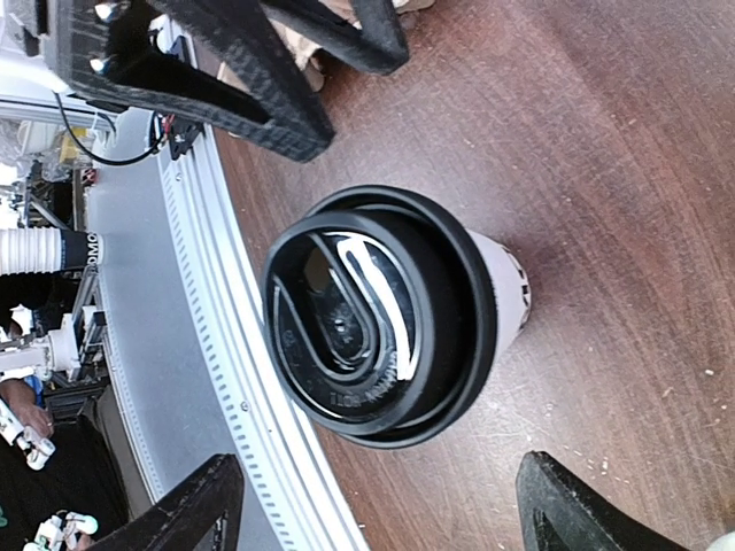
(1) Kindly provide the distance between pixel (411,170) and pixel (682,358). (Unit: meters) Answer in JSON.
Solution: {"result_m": 0.191}
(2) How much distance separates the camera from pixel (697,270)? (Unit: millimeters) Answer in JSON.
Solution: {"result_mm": 144}
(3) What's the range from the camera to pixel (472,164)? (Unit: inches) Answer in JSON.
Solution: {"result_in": 8.5}
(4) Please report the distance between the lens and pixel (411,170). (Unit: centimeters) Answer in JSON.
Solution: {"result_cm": 23.9}
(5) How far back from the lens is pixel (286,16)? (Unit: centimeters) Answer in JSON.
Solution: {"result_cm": 11.4}
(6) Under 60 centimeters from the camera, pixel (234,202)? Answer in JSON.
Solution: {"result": true}
